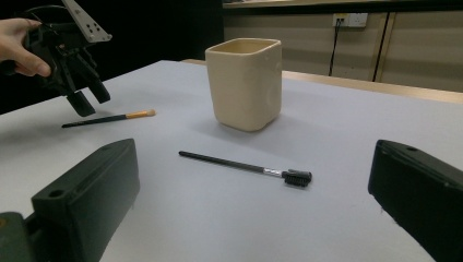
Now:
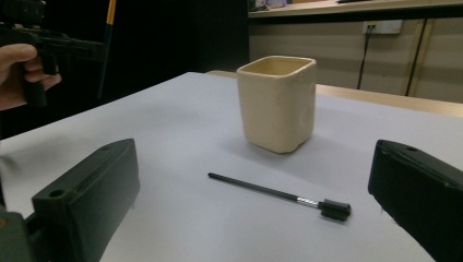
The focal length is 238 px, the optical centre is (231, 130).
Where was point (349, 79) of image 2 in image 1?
[321, 69]
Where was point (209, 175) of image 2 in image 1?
[179, 153]
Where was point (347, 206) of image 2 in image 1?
[309, 174]
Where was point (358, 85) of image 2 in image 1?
[329, 76]
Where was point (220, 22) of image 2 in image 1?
[194, 11]
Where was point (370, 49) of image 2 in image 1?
[339, 42]
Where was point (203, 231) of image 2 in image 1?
[173, 203]
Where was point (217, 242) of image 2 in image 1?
[187, 212]
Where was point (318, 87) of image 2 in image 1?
[288, 73]
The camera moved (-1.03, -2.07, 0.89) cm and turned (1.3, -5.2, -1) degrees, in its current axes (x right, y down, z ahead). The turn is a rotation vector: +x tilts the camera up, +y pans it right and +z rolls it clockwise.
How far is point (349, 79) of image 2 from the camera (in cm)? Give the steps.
Match in image 1: (321, 69)
Lens distortion: small
Corrected for the turn = (321, 69) rotated by (-1.3, 5.2, 1) degrees = (347, 74)
Disparity in y = 74 - 79 = -5 px, too small to triangulate
Depth ≈ 144.3 cm
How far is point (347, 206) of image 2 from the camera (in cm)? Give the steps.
Match in image 1: (309, 174)
Lens distortion: small
Corrected for the turn = (309, 174) rotated by (-1.3, 5.2, 1) degrees = (333, 183)
Disparity in y = 183 - 206 = -23 px
Pixels from centre = 183 - 130 = 53 px
Depth = (focal length * move down - pixels from centre * move ahead) / disparity = (238 * (-2.07) - 53 * 0.89) / (-23) = (-492.66 - 47.17) / (-23) = -539.83 / (-23) = 23.5 cm
